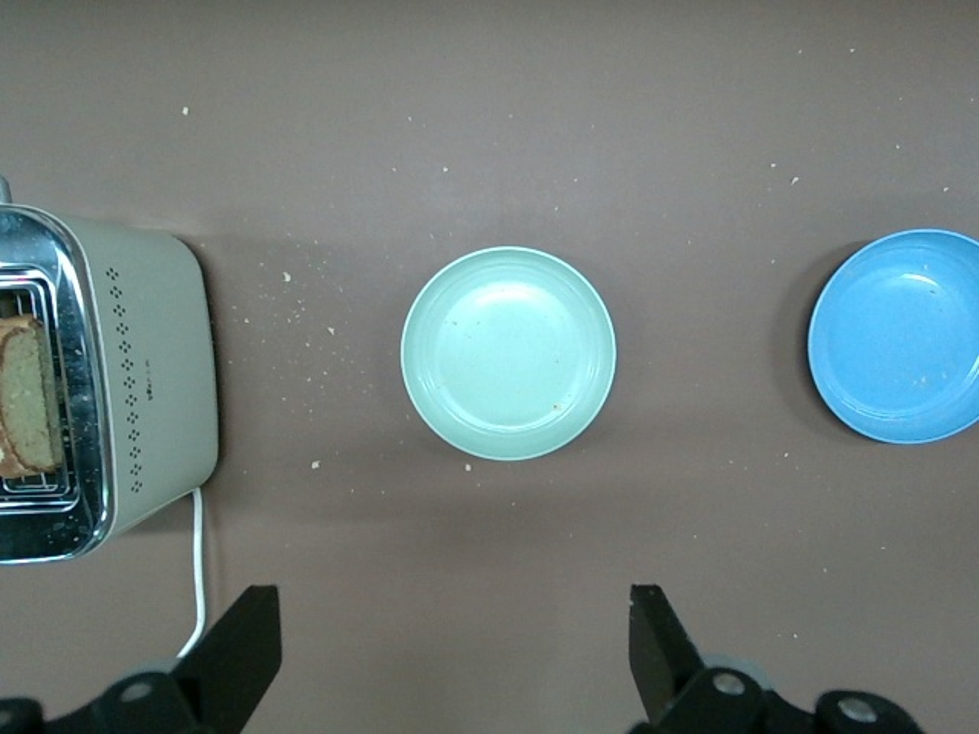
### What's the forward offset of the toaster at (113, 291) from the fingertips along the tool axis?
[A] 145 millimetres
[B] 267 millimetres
B

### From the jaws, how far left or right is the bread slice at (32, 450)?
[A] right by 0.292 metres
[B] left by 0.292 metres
B

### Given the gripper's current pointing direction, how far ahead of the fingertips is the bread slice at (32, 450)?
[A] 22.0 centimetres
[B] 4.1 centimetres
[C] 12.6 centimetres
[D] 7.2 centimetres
A

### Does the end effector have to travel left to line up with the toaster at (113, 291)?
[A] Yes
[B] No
A

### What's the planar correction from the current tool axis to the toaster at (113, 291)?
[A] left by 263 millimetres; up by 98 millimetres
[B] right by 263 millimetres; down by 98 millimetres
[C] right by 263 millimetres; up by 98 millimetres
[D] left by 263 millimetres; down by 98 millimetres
A

